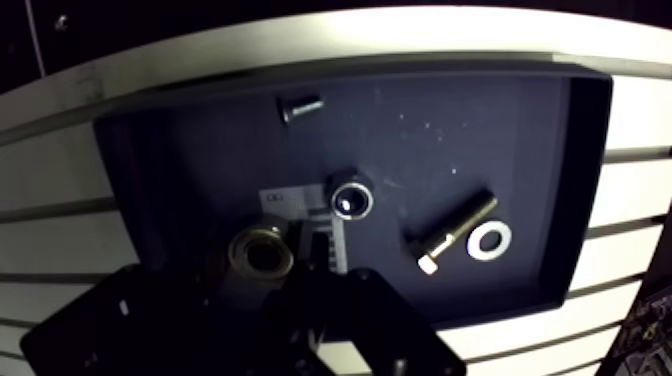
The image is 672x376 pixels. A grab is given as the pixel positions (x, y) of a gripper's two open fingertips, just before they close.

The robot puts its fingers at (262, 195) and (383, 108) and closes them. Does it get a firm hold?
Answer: No

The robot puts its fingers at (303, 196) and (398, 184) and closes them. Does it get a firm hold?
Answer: Yes

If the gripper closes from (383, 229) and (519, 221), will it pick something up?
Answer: No

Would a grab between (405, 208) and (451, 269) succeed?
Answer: Yes

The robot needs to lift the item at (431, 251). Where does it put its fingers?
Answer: [[438, 203], [466, 246]]

